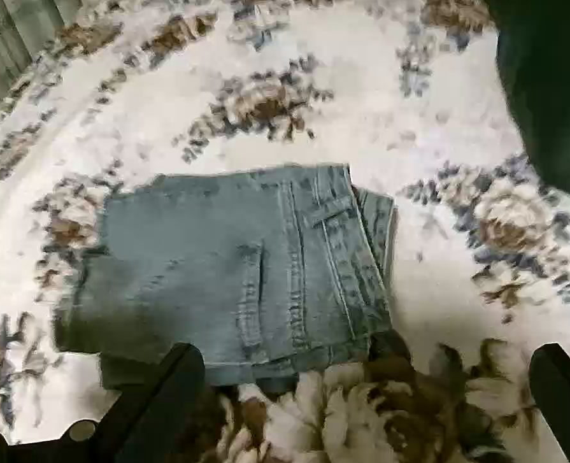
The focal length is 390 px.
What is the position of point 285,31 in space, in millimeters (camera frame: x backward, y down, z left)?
(-707, -394, 15)

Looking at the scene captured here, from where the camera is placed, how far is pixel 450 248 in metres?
0.414

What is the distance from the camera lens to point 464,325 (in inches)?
14.36

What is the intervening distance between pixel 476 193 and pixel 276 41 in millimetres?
480

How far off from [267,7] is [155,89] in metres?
0.322

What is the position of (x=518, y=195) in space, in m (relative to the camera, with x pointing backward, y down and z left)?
(-0.429, -0.046, -0.291)

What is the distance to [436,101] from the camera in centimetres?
53.6

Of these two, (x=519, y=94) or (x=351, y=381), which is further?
(x=519, y=94)

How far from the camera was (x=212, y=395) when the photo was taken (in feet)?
1.225

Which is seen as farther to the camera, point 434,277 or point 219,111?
point 219,111

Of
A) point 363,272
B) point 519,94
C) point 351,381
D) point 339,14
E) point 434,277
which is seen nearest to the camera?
point 363,272

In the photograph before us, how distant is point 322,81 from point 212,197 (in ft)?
0.999

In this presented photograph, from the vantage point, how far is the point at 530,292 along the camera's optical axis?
36.3 cm

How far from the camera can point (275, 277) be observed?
35.5 centimetres

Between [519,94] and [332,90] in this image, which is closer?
[519,94]

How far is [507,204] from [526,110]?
14.6 cm

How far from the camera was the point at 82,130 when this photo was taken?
2.201 ft

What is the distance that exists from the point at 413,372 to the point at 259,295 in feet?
0.551

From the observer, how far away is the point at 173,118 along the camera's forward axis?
0.625 m

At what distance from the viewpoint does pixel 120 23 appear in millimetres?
947

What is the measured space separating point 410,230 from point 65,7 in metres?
1.880

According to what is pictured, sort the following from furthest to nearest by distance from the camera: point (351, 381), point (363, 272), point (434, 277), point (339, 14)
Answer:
point (339, 14), point (434, 277), point (351, 381), point (363, 272)

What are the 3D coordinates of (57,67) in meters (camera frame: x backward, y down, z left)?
(-0.907, -0.450, 0.675)
